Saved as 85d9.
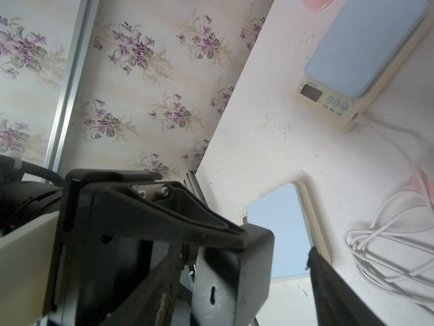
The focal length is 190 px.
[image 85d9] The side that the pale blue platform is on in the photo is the right.
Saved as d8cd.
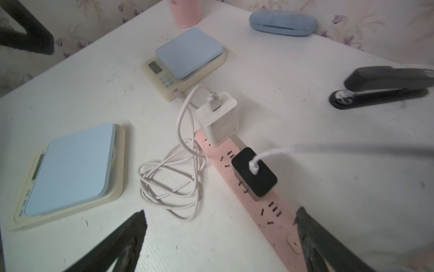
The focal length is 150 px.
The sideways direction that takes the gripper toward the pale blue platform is left.
